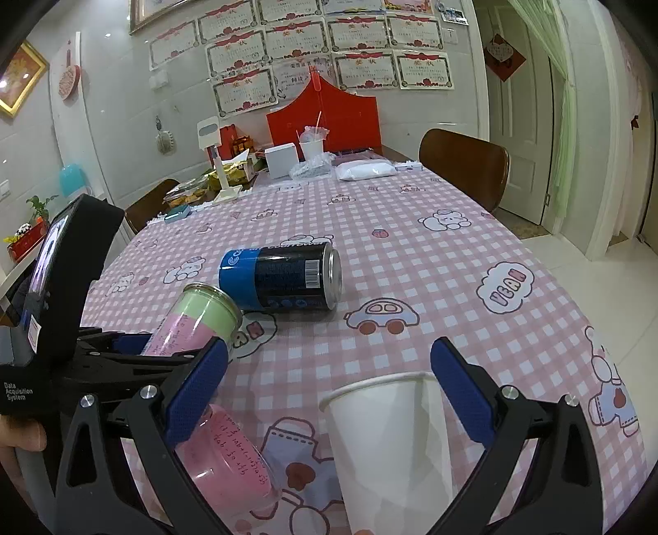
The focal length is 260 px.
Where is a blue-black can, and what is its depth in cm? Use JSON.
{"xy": [282, 277], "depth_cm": 21.9}
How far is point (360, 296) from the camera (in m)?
0.261
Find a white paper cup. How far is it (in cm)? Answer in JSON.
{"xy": [385, 424], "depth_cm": 9.8}
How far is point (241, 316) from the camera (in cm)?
22.6
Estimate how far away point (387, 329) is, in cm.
22.1
